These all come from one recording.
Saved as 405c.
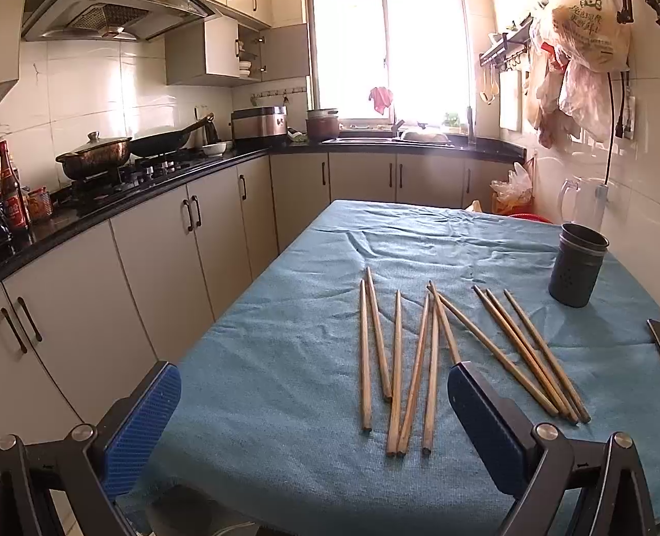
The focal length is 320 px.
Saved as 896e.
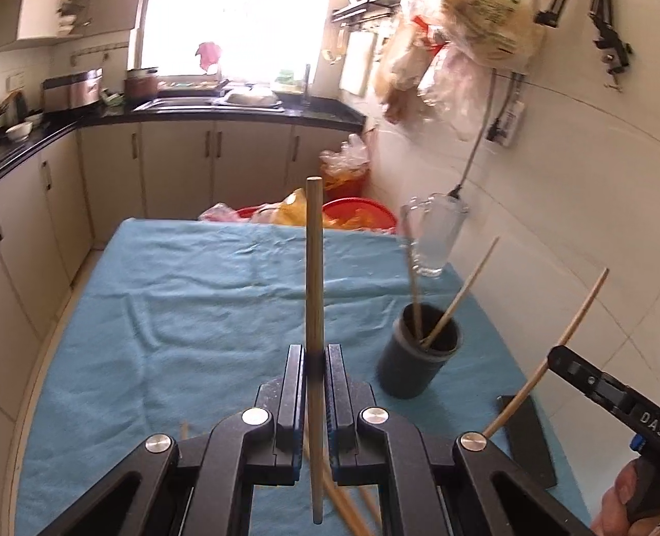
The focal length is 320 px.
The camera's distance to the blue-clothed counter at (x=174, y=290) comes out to 435 mm.
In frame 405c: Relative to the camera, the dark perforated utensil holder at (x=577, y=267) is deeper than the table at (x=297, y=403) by 87 mm.
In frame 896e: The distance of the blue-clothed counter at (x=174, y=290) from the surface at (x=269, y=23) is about 1844 mm.
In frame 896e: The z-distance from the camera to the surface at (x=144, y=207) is 1407 mm.
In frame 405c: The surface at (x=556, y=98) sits 793 mm from the camera.
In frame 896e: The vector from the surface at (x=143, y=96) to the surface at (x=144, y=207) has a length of 653 mm.
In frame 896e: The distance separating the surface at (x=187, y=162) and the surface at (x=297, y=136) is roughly 543 mm.
